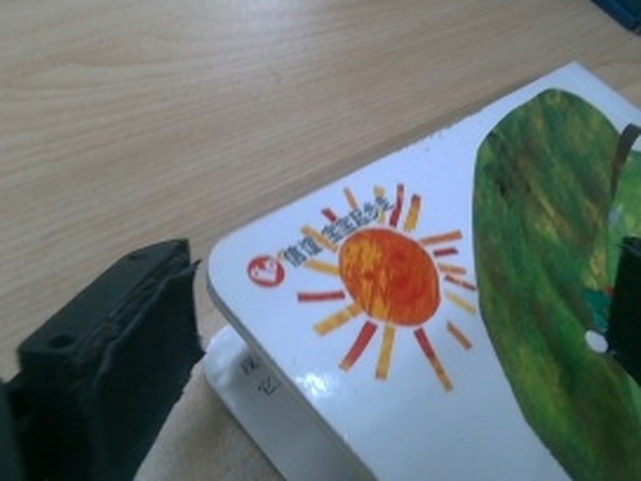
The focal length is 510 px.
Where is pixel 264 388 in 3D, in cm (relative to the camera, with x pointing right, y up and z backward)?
(-1.5, -3.9, -13.4)

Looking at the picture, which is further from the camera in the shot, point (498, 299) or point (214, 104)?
point (214, 104)

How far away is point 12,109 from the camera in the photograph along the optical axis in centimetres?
16.5

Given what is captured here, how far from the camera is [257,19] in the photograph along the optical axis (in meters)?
0.203

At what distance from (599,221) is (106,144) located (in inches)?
5.95

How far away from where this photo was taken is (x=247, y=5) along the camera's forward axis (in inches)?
8.11

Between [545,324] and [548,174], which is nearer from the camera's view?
[545,324]

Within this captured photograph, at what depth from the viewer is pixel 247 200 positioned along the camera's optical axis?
16.2cm

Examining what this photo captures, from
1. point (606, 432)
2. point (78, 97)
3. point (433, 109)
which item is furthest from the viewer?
point (433, 109)

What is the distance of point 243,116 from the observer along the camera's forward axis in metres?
0.178

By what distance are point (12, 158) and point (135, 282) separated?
0.352 feet

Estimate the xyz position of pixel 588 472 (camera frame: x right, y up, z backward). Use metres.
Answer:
(0.056, -0.048, -0.103)

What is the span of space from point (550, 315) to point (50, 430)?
4.11 inches

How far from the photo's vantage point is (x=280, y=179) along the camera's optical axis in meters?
0.167

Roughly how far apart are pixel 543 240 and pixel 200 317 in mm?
96

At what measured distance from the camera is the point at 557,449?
0.104 m

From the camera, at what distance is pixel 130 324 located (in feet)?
0.232

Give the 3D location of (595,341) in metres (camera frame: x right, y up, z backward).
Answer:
(0.062, -0.023, -0.111)

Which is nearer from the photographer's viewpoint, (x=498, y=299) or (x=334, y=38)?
(x=498, y=299)

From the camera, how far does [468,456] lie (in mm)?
86

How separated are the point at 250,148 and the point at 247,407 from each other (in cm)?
8.4

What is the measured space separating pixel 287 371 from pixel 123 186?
0.301 ft

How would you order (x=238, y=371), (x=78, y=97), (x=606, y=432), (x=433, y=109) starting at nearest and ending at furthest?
(x=606, y=432)
(x=238, y=371)
(x=78, y=97)
(x=433, y=109)
